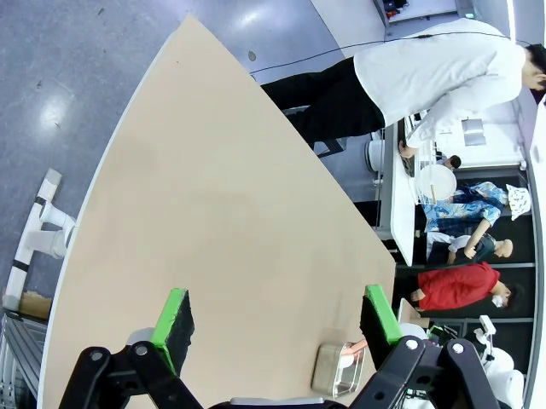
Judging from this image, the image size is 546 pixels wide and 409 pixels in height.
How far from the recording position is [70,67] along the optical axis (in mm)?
880

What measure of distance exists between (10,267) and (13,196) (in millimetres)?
221

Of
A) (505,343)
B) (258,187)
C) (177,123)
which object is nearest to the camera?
(177,123)

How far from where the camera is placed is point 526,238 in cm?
355.9

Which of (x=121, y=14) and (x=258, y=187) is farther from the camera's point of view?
(x=121, y=14)

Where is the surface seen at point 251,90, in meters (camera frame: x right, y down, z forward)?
(-0.032, -0.182, 0.451)

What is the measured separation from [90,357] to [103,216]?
0.200 m

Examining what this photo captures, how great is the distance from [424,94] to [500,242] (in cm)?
216.8

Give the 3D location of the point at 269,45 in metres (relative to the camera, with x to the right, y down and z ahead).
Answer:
(-0.023, -1.168, 2.000)

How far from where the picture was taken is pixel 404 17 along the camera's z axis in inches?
124.90

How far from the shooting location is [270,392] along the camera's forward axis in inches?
17.82

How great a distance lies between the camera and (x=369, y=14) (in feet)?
9.413

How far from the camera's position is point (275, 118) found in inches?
19.75

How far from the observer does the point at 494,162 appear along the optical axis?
4.158m

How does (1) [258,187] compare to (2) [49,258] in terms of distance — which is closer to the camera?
(1) [258,187]

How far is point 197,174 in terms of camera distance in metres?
0.356

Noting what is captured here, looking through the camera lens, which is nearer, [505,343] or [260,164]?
[260,164]

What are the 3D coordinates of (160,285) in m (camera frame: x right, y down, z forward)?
(-0.117, 0.079, 0.305)

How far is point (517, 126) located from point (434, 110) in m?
4.872

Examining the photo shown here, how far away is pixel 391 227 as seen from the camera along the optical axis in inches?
49.38

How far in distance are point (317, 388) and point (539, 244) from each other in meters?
4.722

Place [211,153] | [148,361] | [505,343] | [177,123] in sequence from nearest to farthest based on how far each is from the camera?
[148,361], [177,123], [211,153], [505,343]

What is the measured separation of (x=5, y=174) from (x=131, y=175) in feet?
2.661
